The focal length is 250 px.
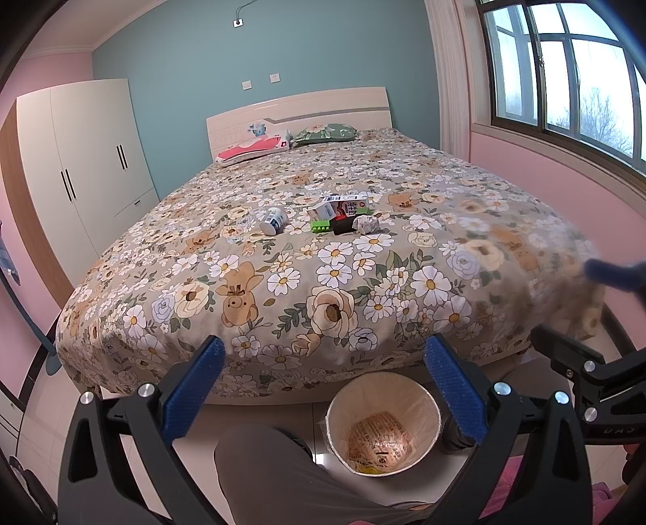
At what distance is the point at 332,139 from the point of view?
1.82 meters

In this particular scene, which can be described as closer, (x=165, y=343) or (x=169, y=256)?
(x=165, y=343)

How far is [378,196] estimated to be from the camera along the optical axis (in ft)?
2.39

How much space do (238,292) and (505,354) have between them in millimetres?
692

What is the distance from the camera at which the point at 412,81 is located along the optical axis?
5.926 feet

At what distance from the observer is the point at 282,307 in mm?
418

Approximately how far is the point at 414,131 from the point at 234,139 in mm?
1797

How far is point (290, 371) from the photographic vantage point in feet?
1.49

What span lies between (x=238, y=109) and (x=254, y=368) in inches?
94.26

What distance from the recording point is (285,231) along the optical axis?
2.078 ft

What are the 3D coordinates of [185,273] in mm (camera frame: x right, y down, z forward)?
(-336, 11, 522)

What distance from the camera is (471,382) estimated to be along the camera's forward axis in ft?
0.24

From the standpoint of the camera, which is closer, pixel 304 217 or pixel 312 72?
pixel 304 217

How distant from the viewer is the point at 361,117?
2.02m

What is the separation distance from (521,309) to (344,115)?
223.5 cm

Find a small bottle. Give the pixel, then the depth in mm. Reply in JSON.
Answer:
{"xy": [273, 220], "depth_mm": 608}

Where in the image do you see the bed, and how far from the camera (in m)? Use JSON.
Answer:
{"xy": [363, 291], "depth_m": 0.417}

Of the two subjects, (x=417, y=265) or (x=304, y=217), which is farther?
(x=304, y=217)

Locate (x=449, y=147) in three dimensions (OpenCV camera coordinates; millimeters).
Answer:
(1182, -1160, 1953)
